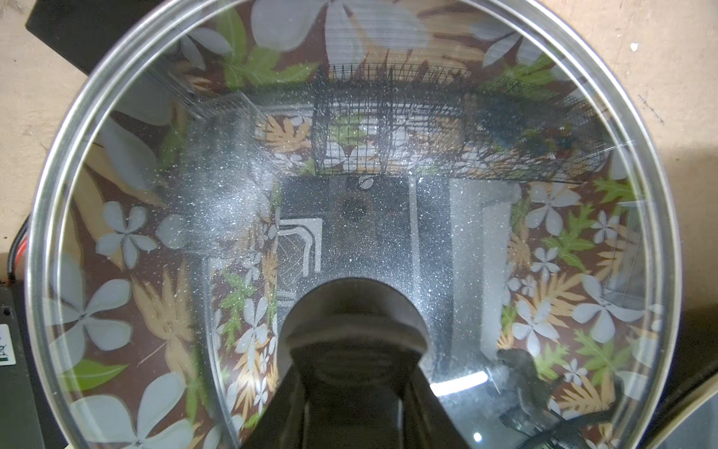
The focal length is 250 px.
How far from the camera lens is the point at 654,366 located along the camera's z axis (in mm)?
126

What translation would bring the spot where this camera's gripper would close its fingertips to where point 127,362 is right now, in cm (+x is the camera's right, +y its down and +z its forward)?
(-13.2, 2.6, 4.9)

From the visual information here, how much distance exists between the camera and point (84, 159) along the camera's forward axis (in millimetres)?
115

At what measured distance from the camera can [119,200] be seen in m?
0.14

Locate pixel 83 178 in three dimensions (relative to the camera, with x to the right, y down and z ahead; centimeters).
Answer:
(-12.8, -1.8, 11.8)

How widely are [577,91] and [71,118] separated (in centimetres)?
22.0

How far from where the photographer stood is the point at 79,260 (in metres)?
0.12

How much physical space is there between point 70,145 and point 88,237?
0.04m

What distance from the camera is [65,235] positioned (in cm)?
11.7

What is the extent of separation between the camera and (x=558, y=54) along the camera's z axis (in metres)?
0.11

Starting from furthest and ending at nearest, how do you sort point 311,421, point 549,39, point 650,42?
1. point 650,42
2. point 549,39
3. point 311,421

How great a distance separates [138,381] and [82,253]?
76 millimetres

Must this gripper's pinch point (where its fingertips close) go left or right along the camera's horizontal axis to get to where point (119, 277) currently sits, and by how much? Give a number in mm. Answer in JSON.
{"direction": "left", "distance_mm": 137}

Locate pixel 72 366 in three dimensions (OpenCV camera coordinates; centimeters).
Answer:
(-13.8, 6.6, 12.2)

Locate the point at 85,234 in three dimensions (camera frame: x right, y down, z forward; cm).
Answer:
(-13.5, 0.6, 12.5)

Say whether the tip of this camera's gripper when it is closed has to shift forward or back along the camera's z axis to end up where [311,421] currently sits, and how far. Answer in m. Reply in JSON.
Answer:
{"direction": "back", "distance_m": 0.024}

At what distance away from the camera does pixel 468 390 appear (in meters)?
0.19

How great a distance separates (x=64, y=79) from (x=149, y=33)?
0.521 feet

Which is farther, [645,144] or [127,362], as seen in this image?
[127,362]

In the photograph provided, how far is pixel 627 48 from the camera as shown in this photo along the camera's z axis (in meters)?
0.19

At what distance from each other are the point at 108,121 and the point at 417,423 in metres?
0.17

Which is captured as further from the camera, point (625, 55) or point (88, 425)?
point (625, 55)

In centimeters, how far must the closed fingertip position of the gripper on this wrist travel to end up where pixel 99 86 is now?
15.3

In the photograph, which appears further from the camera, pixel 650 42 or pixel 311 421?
pixel 650 42

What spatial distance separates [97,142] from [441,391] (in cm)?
25.5

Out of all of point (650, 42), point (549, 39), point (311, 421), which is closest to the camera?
point (311, 421)

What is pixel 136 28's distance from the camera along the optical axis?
0.10m
